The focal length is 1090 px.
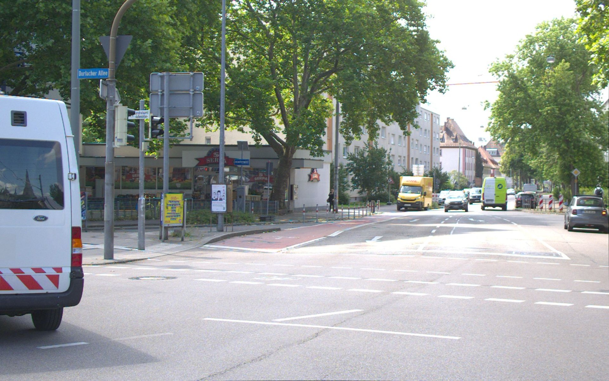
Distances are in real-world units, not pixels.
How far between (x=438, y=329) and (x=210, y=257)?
12693 mm

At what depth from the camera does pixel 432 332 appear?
1110 centimetres

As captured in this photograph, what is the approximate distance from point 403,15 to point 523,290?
44.9 meters

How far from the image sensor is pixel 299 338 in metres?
10.6

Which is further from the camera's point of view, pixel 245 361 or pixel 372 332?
pixel 372 332

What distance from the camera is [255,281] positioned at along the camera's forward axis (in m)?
16.9

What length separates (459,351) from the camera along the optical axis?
9.79 meters

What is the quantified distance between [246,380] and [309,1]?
5603 cm

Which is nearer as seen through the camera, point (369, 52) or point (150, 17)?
point (150, 17)

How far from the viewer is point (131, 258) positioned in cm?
2234

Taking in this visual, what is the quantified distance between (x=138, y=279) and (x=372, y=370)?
354 inches

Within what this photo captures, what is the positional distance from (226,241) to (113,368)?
67.1ft

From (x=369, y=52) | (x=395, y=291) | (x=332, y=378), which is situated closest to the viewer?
(x=332, y=378)

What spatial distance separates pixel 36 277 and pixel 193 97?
19.4 m

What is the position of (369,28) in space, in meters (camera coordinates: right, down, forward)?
(3.47, -8.19, 56.57)

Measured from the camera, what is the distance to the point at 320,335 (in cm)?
1078

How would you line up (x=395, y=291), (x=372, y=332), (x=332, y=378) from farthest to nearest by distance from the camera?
(x=395, y=291) > (x=372, y=332) > (x=332, y=378)

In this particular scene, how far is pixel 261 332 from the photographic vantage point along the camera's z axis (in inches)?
434

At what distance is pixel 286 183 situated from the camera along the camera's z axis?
66167mm

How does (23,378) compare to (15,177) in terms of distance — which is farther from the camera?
(15,177)

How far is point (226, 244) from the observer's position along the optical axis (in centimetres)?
2801

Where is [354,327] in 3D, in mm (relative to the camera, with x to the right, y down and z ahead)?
(544, 1471, 11456)

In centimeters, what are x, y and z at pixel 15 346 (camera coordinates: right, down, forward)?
(-264, 146, 998)
